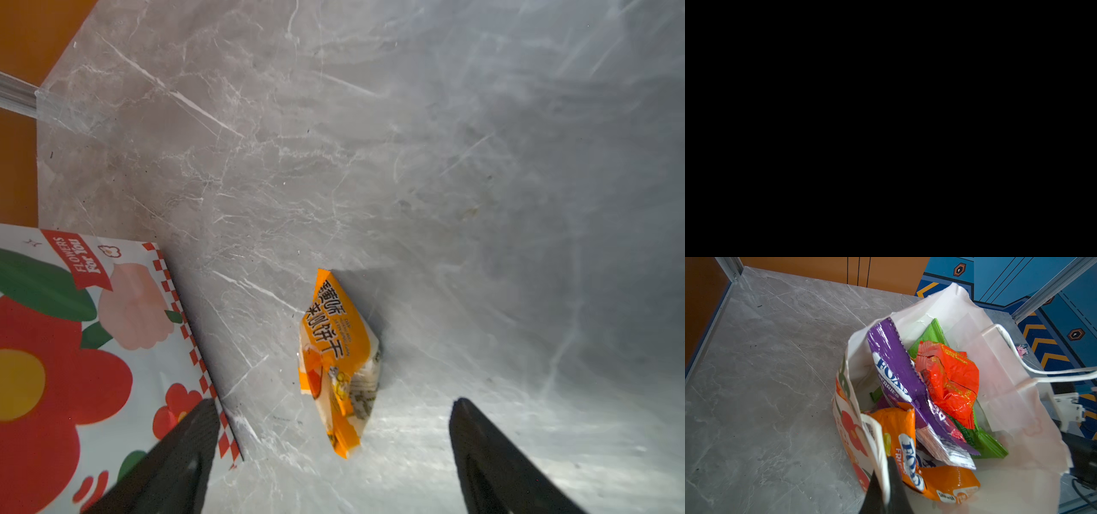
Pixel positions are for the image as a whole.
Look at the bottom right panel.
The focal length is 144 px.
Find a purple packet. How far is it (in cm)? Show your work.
Position in the image: (892, 363)
Edges: (869, 330), (959, 466)
Span in the image = √((959 - 869)² + (466 - 330)²) = 163 px
Real span ≈ 12.1 cm
Depth = focal length × real span / span in the image = 144 × 12.1 / 163 = 10.7 cm
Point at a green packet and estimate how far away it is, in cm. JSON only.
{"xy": [930, 335], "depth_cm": 19.5}
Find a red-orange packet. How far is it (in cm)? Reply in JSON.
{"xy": [950, 377], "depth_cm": 15.5}
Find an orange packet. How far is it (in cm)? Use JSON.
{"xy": [907, 446], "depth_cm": 10.1}
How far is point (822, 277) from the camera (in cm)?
51.2
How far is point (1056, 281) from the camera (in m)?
0.615
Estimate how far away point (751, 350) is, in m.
0.347
